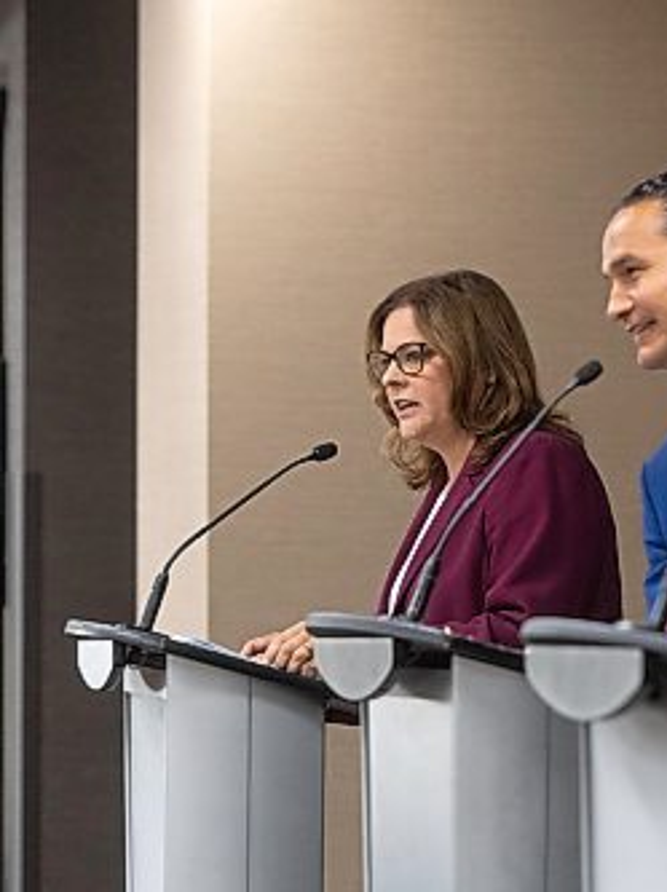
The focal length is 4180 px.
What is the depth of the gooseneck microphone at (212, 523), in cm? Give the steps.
Opposite edges: (136, 625), (333, 440)
Real size across the view ≈ 38.9 cm
Apparent size = √((333 − 136)² + (625 − 440)²) = 270 px
Distance from the camera = focal length × real size / apparent size = 4180 × 38.9 / 270 = 602.2 cm
